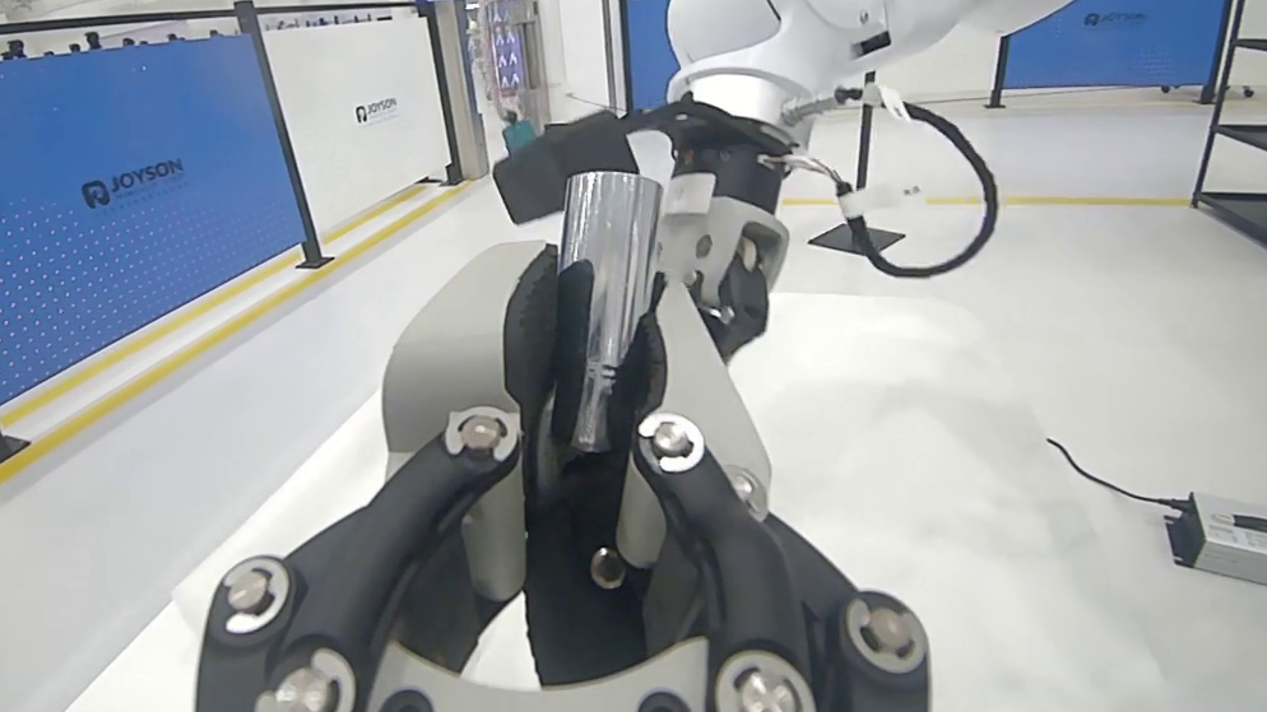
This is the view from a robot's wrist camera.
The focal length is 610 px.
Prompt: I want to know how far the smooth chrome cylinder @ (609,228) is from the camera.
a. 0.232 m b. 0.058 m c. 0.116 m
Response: c.

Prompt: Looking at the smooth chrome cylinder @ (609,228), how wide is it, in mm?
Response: 16 mm.

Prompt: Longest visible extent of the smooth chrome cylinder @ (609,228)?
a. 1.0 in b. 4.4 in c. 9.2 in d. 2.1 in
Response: d.

